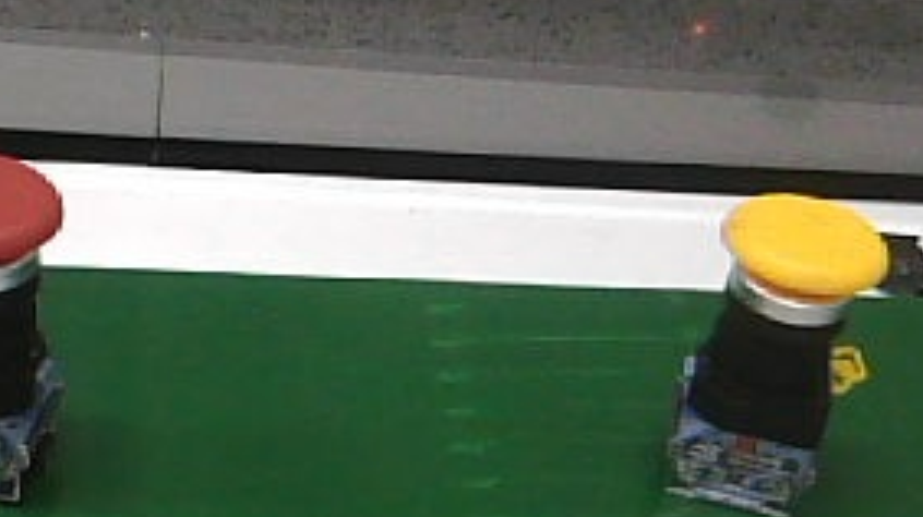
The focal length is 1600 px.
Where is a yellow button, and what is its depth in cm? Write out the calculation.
Pixel: (800, 247)
Opposite edges: (724, 232), (888, 262)
Size in pixels = √((888 − 724)² + (262 − 232)²) = 167 px
Actual size ≈ 3.7 cm
Distance from the camera = focal length × actual size ÷ size in pixels = 1600 × 3.7 ÷ 167 = 35.4 cm
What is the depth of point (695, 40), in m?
0.623
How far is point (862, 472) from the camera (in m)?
0.422
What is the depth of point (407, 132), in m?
0.652
